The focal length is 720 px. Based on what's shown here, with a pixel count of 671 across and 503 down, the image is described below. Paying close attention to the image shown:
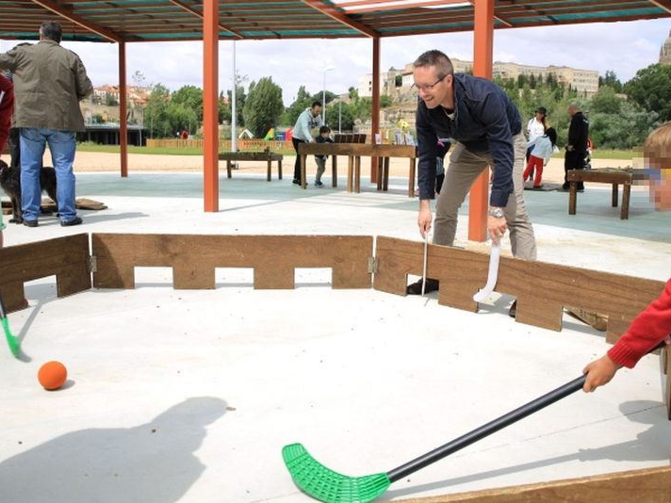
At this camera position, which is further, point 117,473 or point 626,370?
point 626,370

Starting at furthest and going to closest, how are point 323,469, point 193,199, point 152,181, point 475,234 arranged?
point 152,181
point 193,199
point 475,234
point 323,469

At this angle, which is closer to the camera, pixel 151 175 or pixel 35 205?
pixel 35 205

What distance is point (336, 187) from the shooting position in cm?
1421

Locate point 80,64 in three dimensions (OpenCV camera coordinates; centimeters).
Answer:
(-281, -206, 794)

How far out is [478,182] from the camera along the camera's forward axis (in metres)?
7.42

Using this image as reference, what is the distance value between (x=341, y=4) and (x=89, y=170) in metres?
9.84

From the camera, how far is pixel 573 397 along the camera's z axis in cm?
328

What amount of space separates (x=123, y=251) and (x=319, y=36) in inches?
415

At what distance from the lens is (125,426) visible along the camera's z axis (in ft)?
9.61

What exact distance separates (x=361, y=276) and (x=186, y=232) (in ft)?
9.74

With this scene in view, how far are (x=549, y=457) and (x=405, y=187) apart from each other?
485 inches

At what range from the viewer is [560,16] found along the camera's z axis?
11967 mm

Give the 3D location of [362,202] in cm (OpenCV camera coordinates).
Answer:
(42, -76, 1121)

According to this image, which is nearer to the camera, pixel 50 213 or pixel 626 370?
pixel 626 370

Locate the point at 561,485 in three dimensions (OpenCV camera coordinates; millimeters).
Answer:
(594, 616, 1882)

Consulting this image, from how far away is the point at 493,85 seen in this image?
458cm

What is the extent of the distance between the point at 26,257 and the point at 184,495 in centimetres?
290

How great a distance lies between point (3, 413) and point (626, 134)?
62.0m

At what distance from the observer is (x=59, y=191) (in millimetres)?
7857

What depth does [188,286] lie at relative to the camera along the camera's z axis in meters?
5.29

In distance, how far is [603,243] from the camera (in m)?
7.38

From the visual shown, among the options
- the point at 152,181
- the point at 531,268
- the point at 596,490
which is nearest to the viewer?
the point at 596,490
